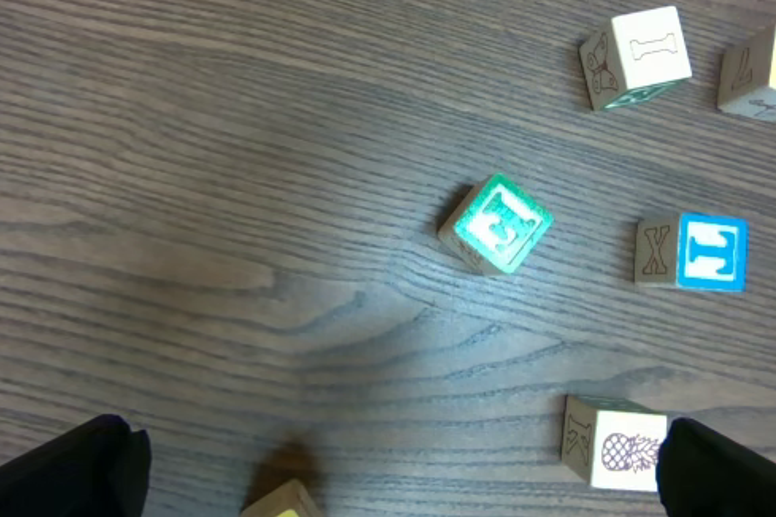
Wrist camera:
When the blue-faced cube at 689,245 is spotted before the green-faced cube at 491,232 during a straight side-to-side glance across the photo, toward which side, left or right, is the glance moving? left
Swinging the camera left or right: which one points it more at the blue-faced cube at 689,245? right
